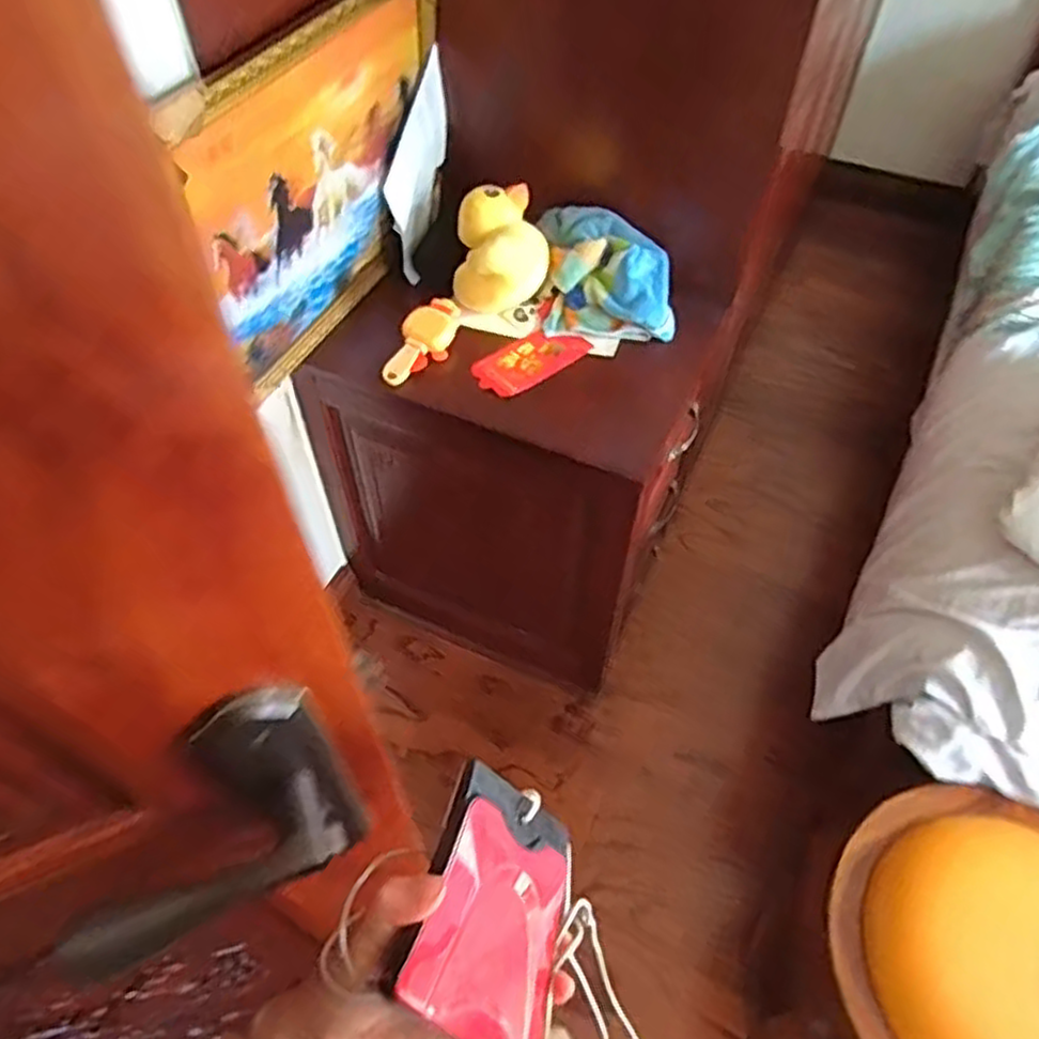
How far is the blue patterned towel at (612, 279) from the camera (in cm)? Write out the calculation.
Endpoints: (548, 275), (670, 275)
Physical span ≈ 18.8 cm
Span in the image = 670 − 548 = 122 px
Focal length ≈ 760 px
Distance from the camera = focal length × physical span / span in the image = 760 × 18.8 / 122 = 117.1 cm
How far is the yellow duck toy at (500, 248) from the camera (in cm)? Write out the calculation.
Endpoints: (497, 185), (497, 314)
Physical span ≈ 19.4 cm
Span in the image = 314 − 185 = 129 px
Distance from the camera = focal length × physical span / span in the image = 760 × 19.4 / 129 = 114.3 cm
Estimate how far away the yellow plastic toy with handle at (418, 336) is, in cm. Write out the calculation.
Endpoints: (435, 298), (395, 387)
Physical span ≈ 14.6 cm
Span in the image = √((435 − 395)² + (387 − 298)²) = 98 px
Distance from the camera = focal length × physical span / span in the image = 760 × 14.6 / 98 = 113.2 cm
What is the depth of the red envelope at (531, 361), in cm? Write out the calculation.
Endpoints: (483, 389), (578, 336)
Physical span ≈ 16.3 cm
Span in the image = √((578 − 483)² + (389 − 336)²) = 109 px
Distance from the camera = focal length × physical span / span in the image = 760 × 16.3 / 109 = 113.7 cm
